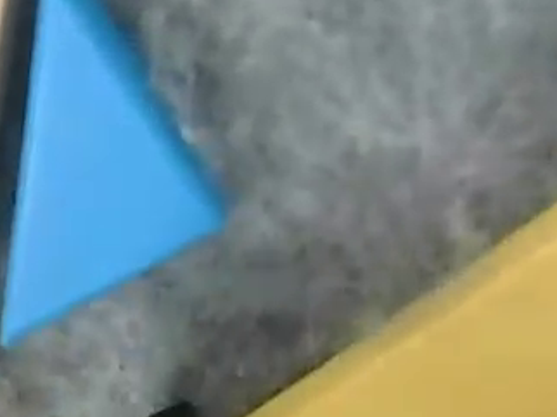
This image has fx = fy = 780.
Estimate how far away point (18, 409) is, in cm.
11.6
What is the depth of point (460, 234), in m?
0.101
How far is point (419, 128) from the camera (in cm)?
9.6
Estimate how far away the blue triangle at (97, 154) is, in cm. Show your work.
Actual span: about 2.0 cm
Opposite edges: (23, 146), (198, 166)
Apparent span = sqrt((198 - 23)^2 + (166 - 146)^2) = 176 px
Distance from the camera = focal length * actual span / apparent span = 780 * 2.0 / 176 = 8.9 cm
